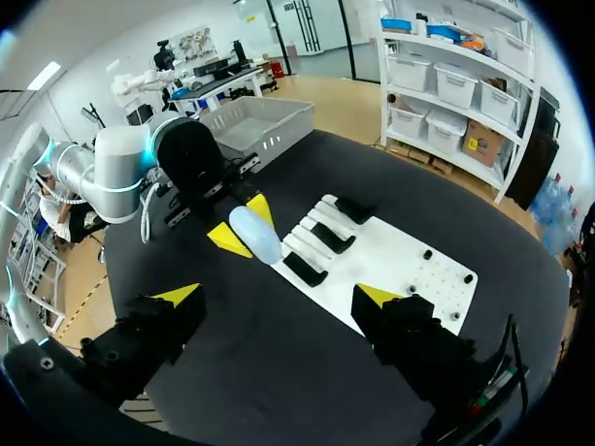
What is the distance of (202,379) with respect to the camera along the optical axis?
205 millimetres

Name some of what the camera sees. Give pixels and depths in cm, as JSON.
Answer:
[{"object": "case", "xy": [255, 233], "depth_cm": 15.6}]

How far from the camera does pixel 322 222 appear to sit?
324 mm

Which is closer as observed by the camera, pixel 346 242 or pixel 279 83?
pixel 346 242

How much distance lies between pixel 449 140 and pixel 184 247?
1.652 meters

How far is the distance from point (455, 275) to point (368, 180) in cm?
23.4

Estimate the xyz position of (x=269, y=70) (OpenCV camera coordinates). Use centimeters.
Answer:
(-52.2, -308.9, 328.4)

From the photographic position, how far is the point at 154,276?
32.1 centimetres

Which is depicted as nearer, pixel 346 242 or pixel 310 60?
pixel 346 242

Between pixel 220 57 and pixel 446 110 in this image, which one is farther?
pixel 220 57

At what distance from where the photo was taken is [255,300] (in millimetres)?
273

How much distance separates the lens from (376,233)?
11.59 inches

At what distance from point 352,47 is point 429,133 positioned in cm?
252.0

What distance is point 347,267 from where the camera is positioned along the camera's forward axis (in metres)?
0.273

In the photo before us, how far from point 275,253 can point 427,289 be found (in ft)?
0.705

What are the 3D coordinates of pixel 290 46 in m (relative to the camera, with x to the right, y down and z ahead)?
(-0.070, -3.565, 2.993)

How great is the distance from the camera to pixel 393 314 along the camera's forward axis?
2.62 inches

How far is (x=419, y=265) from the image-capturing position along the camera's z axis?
250mm
